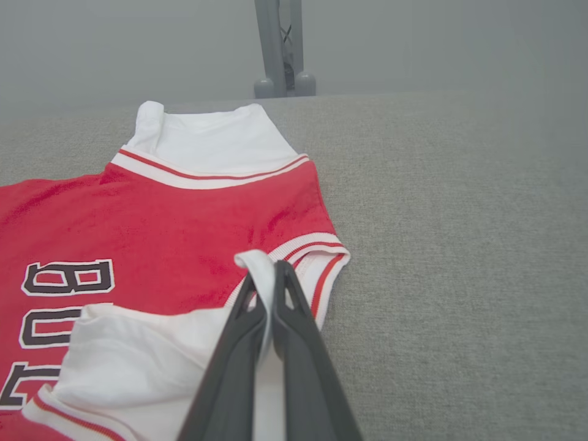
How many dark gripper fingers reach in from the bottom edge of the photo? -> Two
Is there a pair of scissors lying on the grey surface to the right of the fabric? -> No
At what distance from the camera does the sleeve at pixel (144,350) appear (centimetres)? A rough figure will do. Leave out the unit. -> 11
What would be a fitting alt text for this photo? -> A robot gripper pinches the white fabric of a red and white garment spread on a grey surface.
